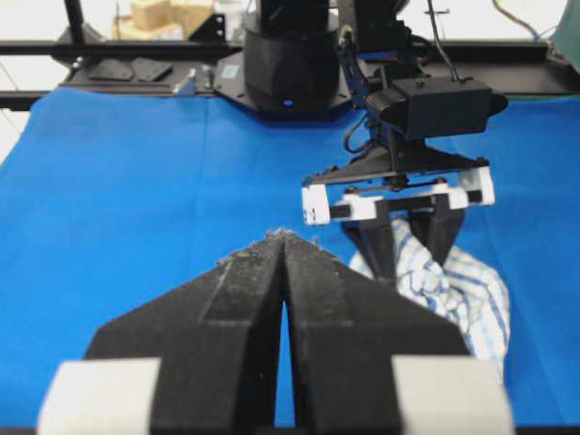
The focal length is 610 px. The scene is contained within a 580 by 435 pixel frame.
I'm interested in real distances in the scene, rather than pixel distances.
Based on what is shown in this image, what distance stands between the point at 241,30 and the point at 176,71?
5.13 inches

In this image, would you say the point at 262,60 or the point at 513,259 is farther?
the point at 262,60

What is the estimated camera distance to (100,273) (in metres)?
0.52

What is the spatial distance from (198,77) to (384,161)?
434mm

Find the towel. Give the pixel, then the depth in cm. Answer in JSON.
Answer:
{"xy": [461, 289], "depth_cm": 44.3}

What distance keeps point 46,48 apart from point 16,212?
1.288ft

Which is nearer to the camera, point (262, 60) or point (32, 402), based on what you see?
point (32, 402)

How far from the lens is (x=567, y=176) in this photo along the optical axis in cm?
64.2

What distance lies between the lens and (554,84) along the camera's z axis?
821 millimetres

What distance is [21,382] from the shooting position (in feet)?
1.42

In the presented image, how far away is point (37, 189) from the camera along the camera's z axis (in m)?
0.62

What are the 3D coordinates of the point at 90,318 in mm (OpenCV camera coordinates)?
(-159, 81, 482)

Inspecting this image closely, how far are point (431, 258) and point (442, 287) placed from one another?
0.03 m

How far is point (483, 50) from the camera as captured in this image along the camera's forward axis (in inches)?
34.63

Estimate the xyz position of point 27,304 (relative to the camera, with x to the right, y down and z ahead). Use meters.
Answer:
(-0.214, 0.071, 0.495)

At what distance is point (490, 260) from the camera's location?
0.54m

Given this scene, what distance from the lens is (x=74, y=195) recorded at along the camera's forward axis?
24.12 inches

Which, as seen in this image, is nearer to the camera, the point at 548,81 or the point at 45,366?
the point at 45,366
